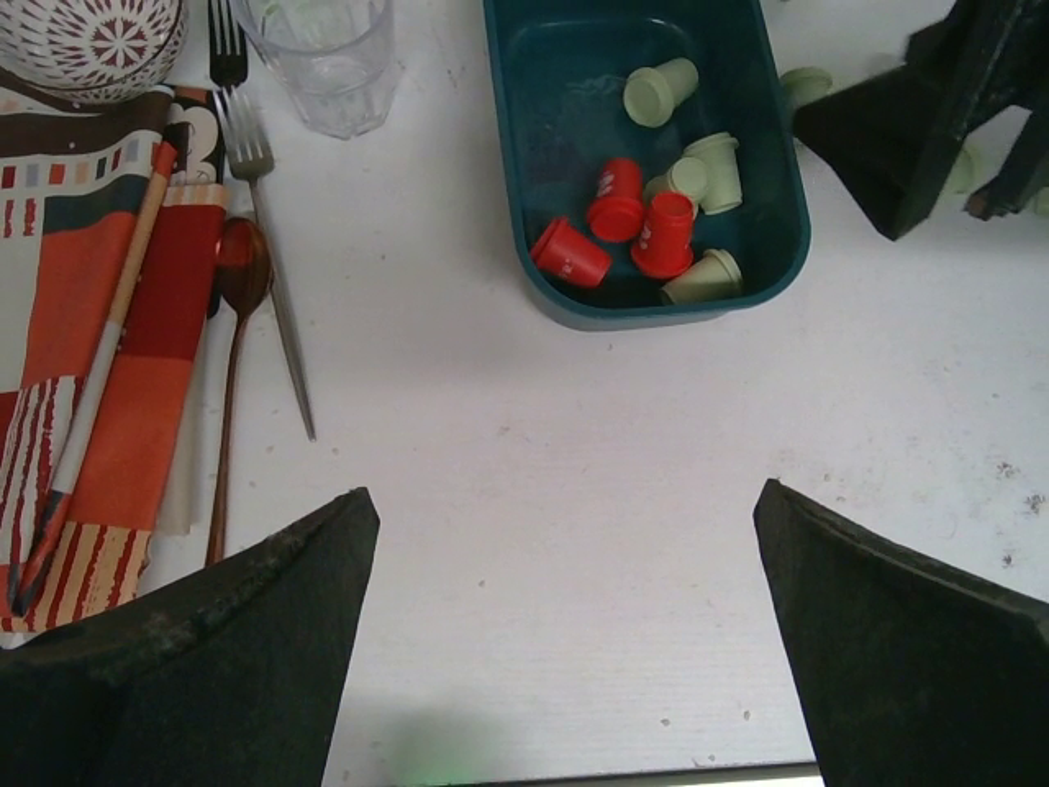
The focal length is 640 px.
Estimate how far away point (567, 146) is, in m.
0.42
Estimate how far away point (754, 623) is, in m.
0.38
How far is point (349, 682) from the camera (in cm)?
35.5
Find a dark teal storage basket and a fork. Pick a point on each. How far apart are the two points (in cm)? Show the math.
Dark teal storage basket: at (566, 56), depth ~ 43.2 cm
Fork: at (249, 151), depth ~ 40.4 cm
Gap across the image ~ 21.6 cm
Depth gap = 43.2 - 40.4 = 2.8 cm
Total distance = sqrt(gap across the image**2 + depth gap**2) = sqrt(21.6**2 + 2.8**2) = 21.8 cm
